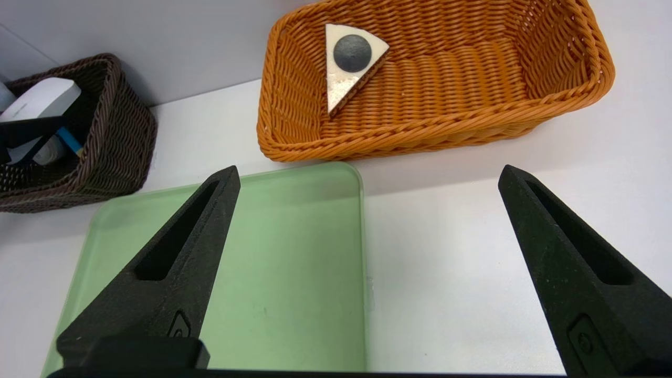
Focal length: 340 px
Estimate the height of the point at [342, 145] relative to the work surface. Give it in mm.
89 millimetres
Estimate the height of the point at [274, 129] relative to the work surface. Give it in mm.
82 millimetres
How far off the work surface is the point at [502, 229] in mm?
0 millimetres
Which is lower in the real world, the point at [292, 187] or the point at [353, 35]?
the point at [292, 187]
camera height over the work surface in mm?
326 millimetres
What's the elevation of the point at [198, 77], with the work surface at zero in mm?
34 millimetres
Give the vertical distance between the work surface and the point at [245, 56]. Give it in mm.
46 millimetres
